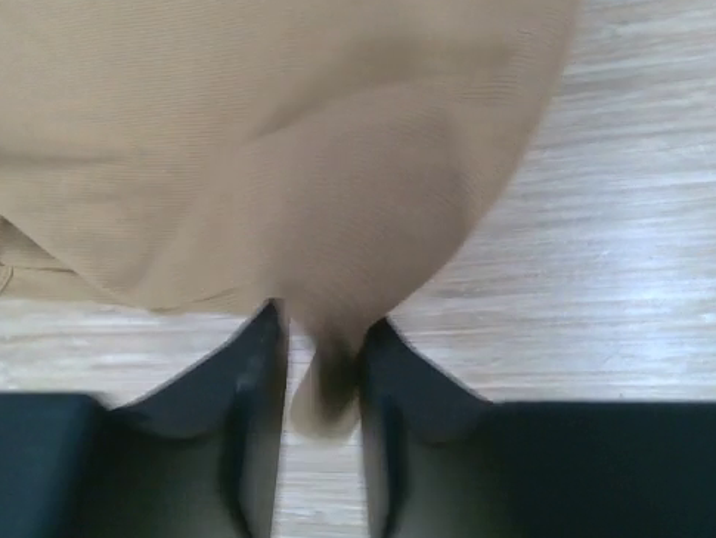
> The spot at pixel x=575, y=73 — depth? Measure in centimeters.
Approx. 20 centimeters.
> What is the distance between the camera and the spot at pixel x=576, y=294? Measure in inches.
Approx. 8 inches.
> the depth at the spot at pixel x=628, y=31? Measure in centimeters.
Approx. 19 centimeters.
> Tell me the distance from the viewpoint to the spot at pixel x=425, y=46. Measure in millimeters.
Approx. 197 millimeters.
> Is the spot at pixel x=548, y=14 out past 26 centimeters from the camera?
No.
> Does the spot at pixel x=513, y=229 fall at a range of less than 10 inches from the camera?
Yes.
